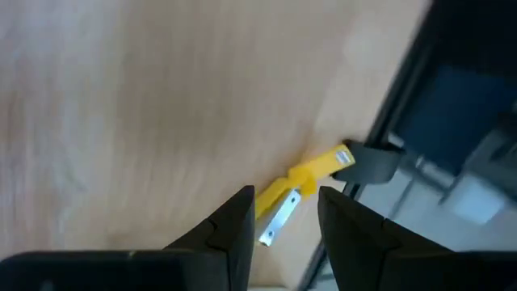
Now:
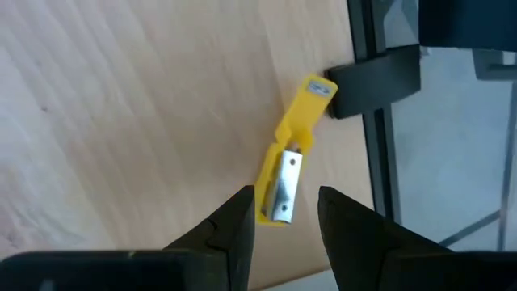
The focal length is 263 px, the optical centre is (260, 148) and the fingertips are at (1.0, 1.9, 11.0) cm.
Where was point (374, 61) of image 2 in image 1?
[380, 150]
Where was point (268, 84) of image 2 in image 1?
[304, 132]
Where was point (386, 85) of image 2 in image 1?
[375, 170]
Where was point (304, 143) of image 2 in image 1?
[307, 189]
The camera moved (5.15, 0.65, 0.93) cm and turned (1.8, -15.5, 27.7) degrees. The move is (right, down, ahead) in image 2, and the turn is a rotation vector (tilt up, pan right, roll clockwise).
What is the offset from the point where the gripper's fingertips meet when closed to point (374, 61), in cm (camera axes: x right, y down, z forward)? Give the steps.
In image 1: (380, 150)
Lens distortion: small
With the camera's turn undone = (380, 150) rotated by (-1.8, 15.5, -27.7) degrees = (463, 74)
Disparity in x = 463 - 374 = 89 px
Pixels from centre = 463 - 260 = 203 px
Depth = (focal length * move right - pixels from centre * move ahead) / disparity = (263 * 5.15 - 203 * 0.93) / 89 = (1354.45 - 188.79) / 89 = 1165.66 / 89 = 13.1 cm
Right of the camera = (x - centre x) * depth / focal length = (374 - 260) * 13.1 / 263 = 5.7 cm
Down from the camera = (y - centre y) * depth / focal length = (61 - 148) * 13.1 / 263 = -4.3 cm
Offset = (right, down, depth) - fingertips = (5.7, -4.3, 13.1) - (1.0, 1.9, 11.0) = (4.7, -6.2, 2.1) cm
Would closing now pinch that exact spot? no
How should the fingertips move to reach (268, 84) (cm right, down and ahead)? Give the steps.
In image 1: (304, 132)
Lens distortion: small
With the camera's turn undone = (304, 132) rotated by (-1.8, 15.5, -27.7) degrees = (367, 101)
Disparity in x = 367 - 268 = 99 px
Pixels from centre = 367 - 260 = 107 px
Depth = (focal length * move right - pixels from centre * move ahead) / disparity = (263 * 5.15 - 107 * 0.93) / 99 = (1354.45 - 99.51) / 99 = 1254.94 / 99 = 12.7 cm
Right of the camera = (x - centre x) * depth / focal length = (268 - 260) * 12.7 / 263 = 0.4 cm
Down from the camera = (y - centre y) * depth / focal length = (84 - 148) * 12.7 / 263 = -3.1 cm
Offset = (right, down, depth) - fingertips = (0.4, -3.1, 12.7) - (1.0, 1.9, 11.0) = (-0.6, -5.0, 1.7) cm
Would closing now pinch that exact spot? no
